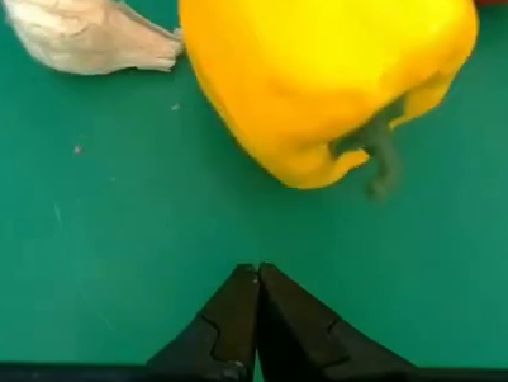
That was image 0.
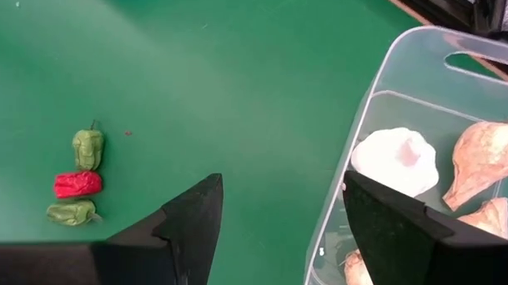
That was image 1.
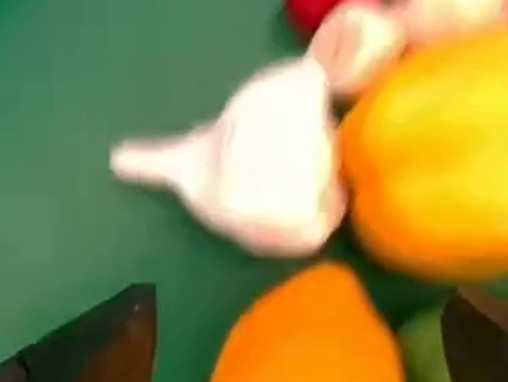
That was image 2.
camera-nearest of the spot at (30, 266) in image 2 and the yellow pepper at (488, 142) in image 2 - the yellow pepper at (488, 142) in image 2
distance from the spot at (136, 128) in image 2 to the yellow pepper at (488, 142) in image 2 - 11.2 cm
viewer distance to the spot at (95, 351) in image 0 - 14.1 cm
